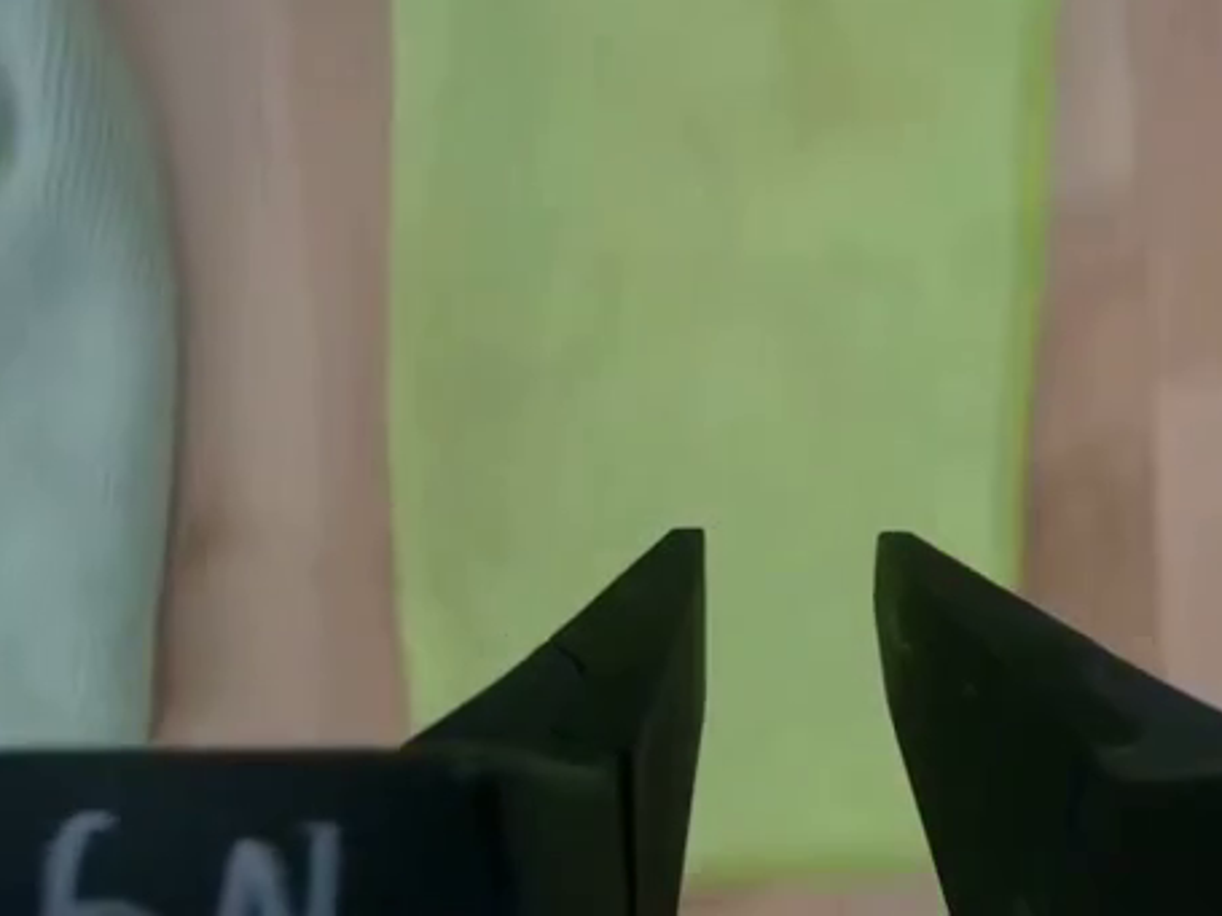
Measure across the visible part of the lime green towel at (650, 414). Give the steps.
Real size ≈ 14.9 cm
Edges: (392, 412), (1023, 417)
Size in pixels = √((1023 - 392)² + (417 - 412)²) = 631 px
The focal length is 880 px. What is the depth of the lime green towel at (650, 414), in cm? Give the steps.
Distance from the camera = focal length × real size / size in pixels = 880 × 14.9 / 631 = 20.8 cm
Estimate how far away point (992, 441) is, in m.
0.210
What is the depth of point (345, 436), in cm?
20.1
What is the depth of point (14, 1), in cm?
16.0
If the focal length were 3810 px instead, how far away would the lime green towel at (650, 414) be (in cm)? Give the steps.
Distance from the camera = focal length × real size / size in pixels = 3810 × 14.9 / 631 = 90.0 cm
